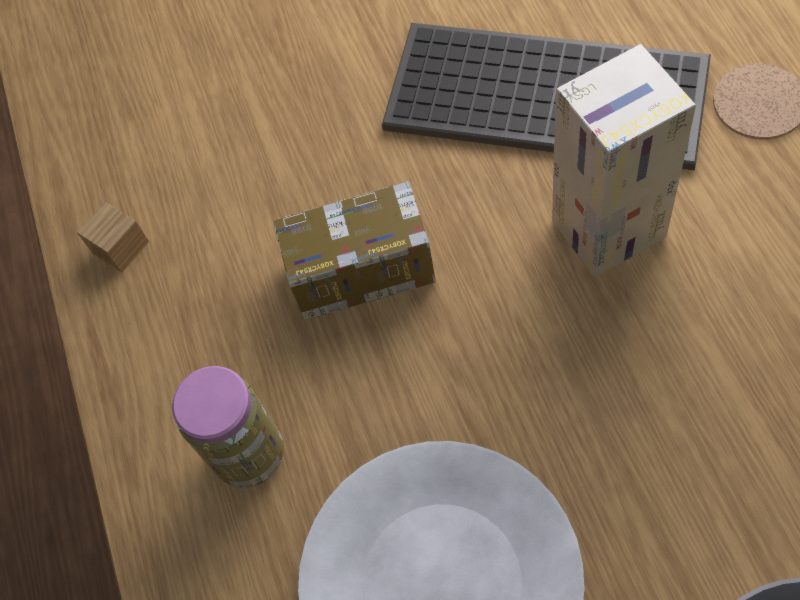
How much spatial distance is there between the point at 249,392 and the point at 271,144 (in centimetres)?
33.2

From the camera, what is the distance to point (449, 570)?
2.733ft

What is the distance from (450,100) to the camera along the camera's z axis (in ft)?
3.36

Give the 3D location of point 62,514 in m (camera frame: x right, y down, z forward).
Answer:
(-0.559, 0.355, 1.737)

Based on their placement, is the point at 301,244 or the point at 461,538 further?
the point at 301,244

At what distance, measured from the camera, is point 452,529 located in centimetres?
84.8

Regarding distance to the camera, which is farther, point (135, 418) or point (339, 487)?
point (135, 418)

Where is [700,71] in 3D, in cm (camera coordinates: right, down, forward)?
(29.0, -22.0, 101.1)

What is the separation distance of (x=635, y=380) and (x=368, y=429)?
0.23 metres

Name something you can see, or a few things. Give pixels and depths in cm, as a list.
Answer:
- box (618, 157): 78.0 cm

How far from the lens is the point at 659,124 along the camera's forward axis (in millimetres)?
772

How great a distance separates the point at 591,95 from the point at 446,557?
1.242ft

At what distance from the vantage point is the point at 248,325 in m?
0.96

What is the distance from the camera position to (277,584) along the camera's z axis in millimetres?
848

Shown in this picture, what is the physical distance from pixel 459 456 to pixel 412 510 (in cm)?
5.9

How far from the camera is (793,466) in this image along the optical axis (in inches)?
33.20

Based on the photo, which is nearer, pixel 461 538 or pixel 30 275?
pixel 461 538

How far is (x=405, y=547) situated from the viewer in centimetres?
84.5
